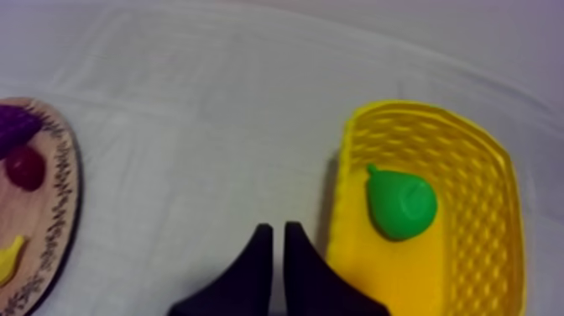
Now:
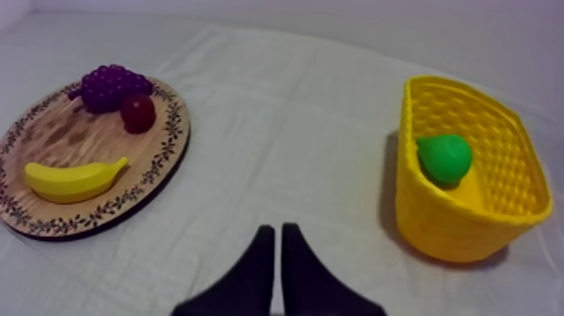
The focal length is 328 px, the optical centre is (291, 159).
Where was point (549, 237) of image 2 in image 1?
hidden
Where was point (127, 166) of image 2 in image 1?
[26, 242]
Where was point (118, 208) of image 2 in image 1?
[26, 301]
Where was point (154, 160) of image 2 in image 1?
[47, 236]
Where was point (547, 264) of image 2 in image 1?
out of view
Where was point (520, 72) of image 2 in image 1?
[517, 47]
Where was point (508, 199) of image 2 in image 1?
[475, 266]
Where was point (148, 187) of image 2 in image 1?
[47, 275]
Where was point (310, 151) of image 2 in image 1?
[221, 201]
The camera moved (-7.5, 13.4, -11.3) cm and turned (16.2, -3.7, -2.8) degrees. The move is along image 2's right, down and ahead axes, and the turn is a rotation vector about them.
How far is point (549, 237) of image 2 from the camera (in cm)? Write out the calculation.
In image 1: hidden, so can't triangulate
Depth by eye ≈ 34.7 cm
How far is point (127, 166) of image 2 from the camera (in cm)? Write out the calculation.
In image 1: (26, 242)
Lens distortion: too large to triangulate
Depth by eye ≈ 34.8 cm
